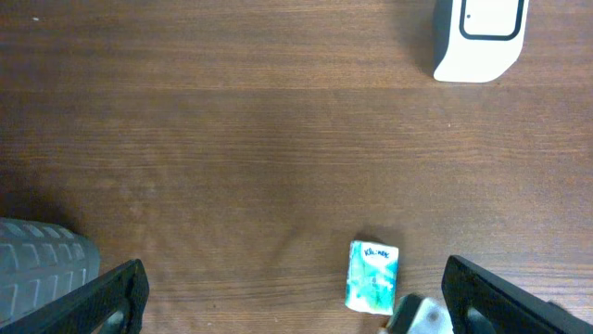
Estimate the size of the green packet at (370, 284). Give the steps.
True size: about 7.7 cm
Endpoints: (368, 312), (375, 243)
Apparent size = sqrt((375 - 368)^2 + (312 - 243)^2) = 69 px
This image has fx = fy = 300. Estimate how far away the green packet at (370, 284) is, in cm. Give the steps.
Distance from the camera = focal length * true size / apparent size = 300 * 7.7 / 69 = 33.5 cm
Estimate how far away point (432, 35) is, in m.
0.429
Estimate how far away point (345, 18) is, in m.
0.431
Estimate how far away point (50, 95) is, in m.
0.403
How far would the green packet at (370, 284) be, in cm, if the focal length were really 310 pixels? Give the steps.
Distance from the camera = focal length * true size / apparent size = 310 * 7.7 / 69 = 34.6 cm
